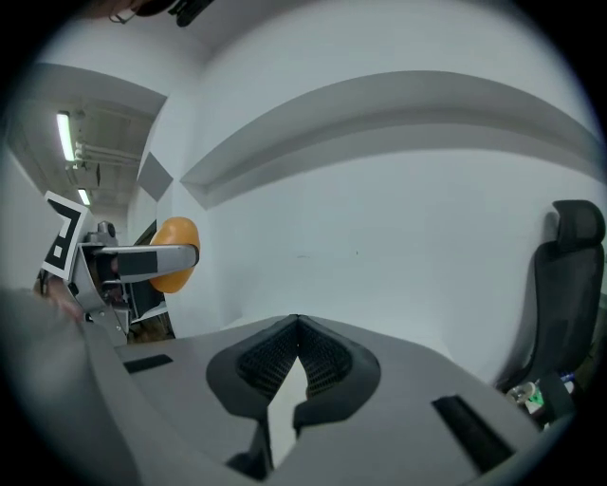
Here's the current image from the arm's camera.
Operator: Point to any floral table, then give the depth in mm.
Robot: Can't see any floral table
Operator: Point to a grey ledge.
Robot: (380, 120)
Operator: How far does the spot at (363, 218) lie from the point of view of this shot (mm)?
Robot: 392 mm
